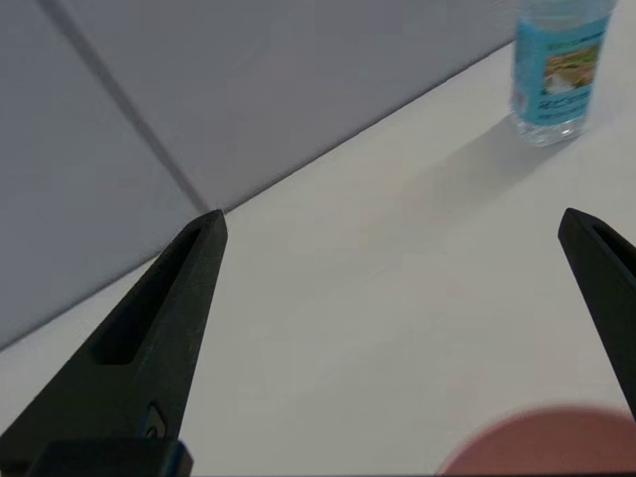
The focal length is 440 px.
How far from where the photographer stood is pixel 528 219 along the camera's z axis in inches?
12.79

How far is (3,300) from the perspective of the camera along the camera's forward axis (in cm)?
37.8

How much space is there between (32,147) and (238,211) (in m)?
0.160

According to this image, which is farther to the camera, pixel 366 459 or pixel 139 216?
pixel 139 216

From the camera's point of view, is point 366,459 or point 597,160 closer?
point 366,459

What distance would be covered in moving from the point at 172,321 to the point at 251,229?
0.317 m

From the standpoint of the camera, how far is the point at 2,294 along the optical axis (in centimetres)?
37.5

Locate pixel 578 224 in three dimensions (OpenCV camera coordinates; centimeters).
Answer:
(6.6, -0.4, 10.5)

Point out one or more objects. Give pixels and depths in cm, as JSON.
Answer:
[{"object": "bottle", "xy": [558, 79], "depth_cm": 31.0}]

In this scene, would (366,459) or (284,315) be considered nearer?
(366,459)

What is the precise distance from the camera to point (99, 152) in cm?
34.0

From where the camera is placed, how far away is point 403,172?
39.1 centimetres

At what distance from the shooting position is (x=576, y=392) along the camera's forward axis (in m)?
0.245

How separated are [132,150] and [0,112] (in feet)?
0.261

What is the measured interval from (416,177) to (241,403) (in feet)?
0.751

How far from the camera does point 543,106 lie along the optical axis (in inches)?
13.06

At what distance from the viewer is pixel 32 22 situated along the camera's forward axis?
10.82 inches

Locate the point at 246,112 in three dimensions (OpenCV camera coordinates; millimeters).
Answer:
(-58, -104, 374)
